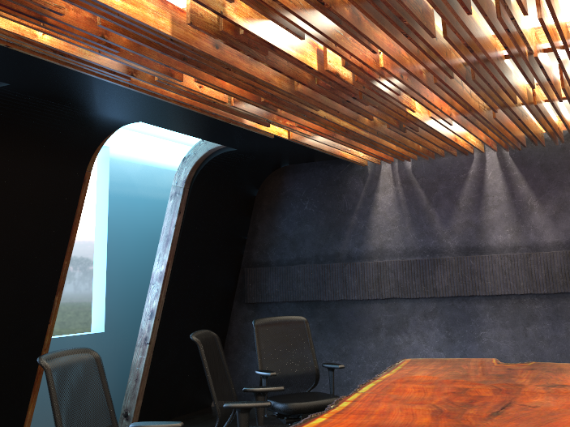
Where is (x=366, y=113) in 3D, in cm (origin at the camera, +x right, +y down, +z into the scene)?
(72, -88, 621)

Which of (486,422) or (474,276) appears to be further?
(474,276)

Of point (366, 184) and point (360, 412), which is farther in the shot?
point (366, 184)

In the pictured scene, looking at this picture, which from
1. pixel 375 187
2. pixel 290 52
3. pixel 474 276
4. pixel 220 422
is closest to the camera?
pixel 290 52

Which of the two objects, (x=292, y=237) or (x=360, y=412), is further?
(x=292, y=237)

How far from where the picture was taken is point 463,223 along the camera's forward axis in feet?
28.0

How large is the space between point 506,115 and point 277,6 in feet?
11.1

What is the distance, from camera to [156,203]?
984 centimetres

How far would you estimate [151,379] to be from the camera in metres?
8.56

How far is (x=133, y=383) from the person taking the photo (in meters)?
8.48

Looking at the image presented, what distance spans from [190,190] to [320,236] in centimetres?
189

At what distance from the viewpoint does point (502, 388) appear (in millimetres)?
4685

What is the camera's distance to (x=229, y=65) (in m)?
4.57

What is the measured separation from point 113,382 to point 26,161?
363cm

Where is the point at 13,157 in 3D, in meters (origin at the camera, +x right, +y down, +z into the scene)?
(-2.31, -0.48, 6.11)

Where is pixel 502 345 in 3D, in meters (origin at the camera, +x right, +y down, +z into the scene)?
(2.44, 1.46, 8.25)

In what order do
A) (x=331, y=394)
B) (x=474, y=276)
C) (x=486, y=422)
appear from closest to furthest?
(x=486, y=422) < (x=331, y=394) < (x=474, y=276)

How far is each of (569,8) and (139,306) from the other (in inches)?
251

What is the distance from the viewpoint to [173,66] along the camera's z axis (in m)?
4.59

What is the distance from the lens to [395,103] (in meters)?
5.82

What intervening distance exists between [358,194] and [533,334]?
2.60 meters

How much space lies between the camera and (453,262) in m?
8.53

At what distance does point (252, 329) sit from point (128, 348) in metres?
1.59
